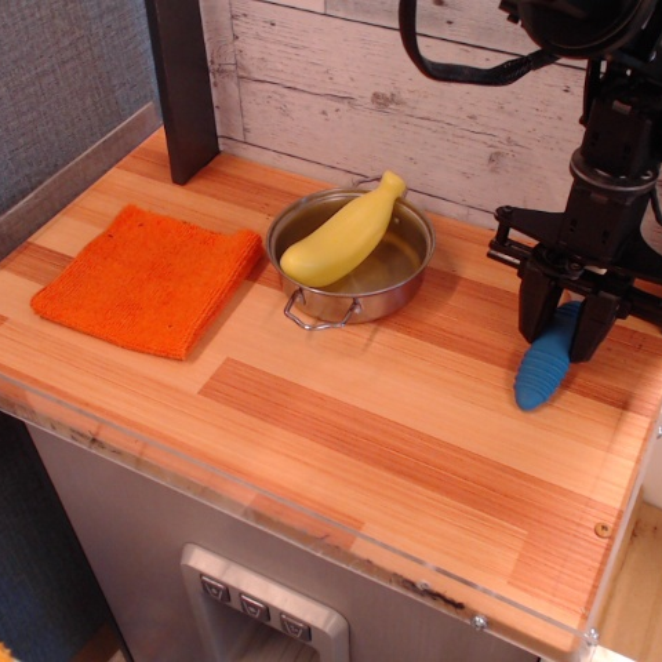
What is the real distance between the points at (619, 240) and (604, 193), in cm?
3.4
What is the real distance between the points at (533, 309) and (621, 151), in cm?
10.4
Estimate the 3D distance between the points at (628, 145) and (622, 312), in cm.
9.4
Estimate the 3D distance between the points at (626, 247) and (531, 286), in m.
0.05
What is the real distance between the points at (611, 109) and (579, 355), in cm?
13.7
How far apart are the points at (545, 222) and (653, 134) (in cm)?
8.0
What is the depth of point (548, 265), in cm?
43.7
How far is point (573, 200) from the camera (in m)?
0.40
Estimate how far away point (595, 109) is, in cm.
37.3
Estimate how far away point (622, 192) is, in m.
0.38
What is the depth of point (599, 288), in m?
0.43
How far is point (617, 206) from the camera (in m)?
0.39
